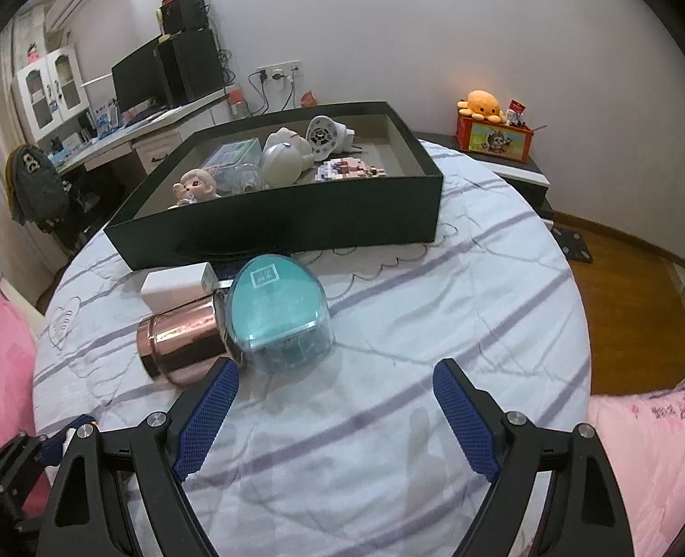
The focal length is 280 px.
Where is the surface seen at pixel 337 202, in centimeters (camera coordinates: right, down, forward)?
(-0.3, -5.0, 18.0)

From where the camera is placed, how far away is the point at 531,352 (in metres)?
0.135

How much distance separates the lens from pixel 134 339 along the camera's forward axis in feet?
0.539

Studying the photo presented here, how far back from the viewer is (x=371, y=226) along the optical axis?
195 millimetres

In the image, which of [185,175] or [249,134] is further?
[249,134]

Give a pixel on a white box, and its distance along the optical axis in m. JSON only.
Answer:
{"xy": [177, 286], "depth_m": 0.150}

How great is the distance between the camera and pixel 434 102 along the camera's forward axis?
3.571ft

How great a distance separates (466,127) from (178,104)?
127.5cm

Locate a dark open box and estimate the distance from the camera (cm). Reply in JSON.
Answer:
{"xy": [293, 221], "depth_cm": 19.0}

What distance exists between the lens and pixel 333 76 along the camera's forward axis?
1.090 m

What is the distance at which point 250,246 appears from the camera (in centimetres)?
20.3

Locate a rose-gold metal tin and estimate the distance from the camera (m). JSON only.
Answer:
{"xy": [182, 340], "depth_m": 0.121}

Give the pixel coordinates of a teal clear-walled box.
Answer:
[277, 312]

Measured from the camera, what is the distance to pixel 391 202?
0.592 ft

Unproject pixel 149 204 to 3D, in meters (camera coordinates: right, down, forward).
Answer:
(-0.208, -0.082, 0.245)

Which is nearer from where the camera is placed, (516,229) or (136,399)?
(136,399)

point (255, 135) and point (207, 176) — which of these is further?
point (255, 135)

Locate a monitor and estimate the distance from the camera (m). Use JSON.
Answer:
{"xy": [141, 84], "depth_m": 0.998}

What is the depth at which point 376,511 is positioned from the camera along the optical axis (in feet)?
0.300

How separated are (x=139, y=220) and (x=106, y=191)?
6.172ft

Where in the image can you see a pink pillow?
[2, 348]

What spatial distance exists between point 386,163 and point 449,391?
10.52 inches

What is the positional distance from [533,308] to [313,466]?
16.2cm
